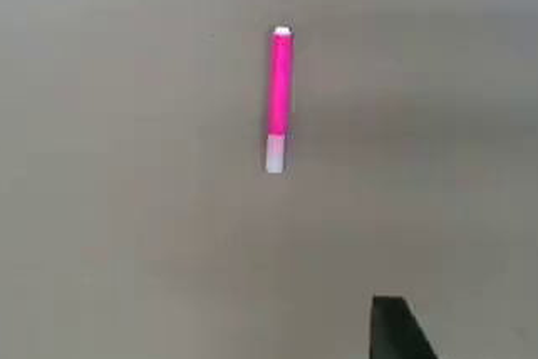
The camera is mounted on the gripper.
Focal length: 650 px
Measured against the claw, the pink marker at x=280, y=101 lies right.
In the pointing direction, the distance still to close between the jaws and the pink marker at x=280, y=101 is 17 inches.
